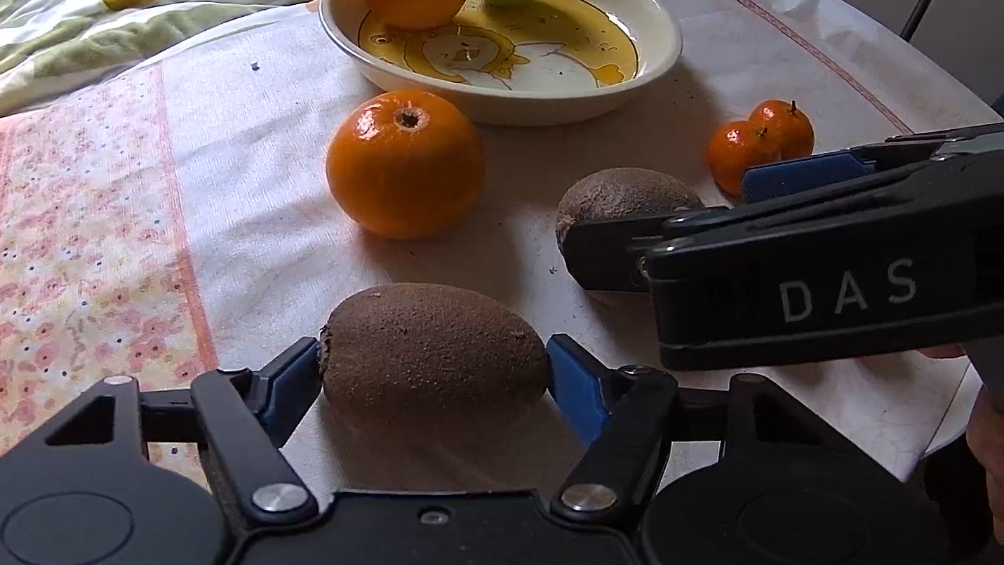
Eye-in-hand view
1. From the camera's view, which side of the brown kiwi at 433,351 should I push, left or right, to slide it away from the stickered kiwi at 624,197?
right
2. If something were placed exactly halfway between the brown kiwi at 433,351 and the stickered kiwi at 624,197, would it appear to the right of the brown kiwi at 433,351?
yes
